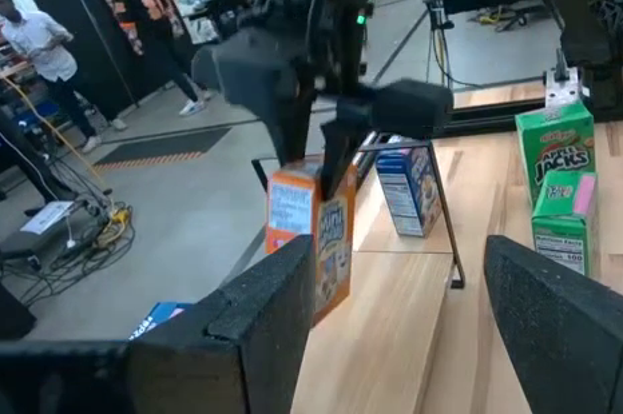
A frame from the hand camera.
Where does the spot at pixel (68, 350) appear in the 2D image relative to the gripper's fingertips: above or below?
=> Below.
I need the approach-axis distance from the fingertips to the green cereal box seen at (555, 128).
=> 35.3 cm.
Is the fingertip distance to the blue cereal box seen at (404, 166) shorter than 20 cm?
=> No.
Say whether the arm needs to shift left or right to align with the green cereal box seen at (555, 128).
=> Right.
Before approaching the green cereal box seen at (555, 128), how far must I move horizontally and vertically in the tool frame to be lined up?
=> Right by 19.4 cm; down by 5.2 cm.
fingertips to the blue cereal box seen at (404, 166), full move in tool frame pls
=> Right by 3.7 cm; down by 10.2 cm; forward by 37.5 cm.
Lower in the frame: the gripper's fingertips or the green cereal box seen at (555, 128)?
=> The gripper's fingertips.
